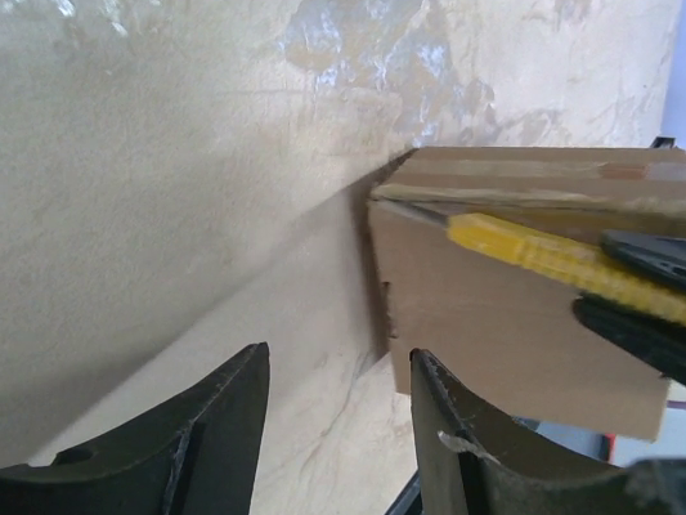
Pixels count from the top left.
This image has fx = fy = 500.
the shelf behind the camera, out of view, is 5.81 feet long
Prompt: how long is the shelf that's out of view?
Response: 5.81 feet

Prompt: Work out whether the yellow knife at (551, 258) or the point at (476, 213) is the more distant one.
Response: point at (476, 213)

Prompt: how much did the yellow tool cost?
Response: can't tell from the photo

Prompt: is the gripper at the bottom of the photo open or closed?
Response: it's open, with a gap between its two fingers.

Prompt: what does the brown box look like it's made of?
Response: cardboard

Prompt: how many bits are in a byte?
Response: eight bits

